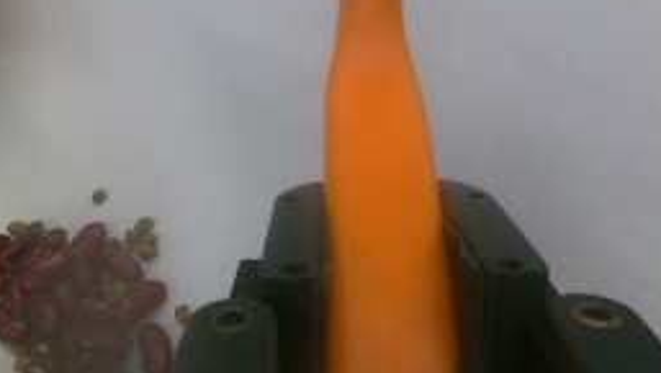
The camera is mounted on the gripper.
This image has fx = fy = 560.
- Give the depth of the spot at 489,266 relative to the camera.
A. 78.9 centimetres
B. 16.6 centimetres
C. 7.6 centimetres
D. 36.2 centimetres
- C.
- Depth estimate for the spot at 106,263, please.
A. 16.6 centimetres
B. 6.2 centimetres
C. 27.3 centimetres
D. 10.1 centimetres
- A.
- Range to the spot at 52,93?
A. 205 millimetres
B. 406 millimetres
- A.
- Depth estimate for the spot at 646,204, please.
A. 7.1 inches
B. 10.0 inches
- A.
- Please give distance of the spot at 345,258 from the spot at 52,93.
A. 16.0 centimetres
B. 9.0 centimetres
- A.
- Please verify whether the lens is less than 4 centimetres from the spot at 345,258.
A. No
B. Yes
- A.
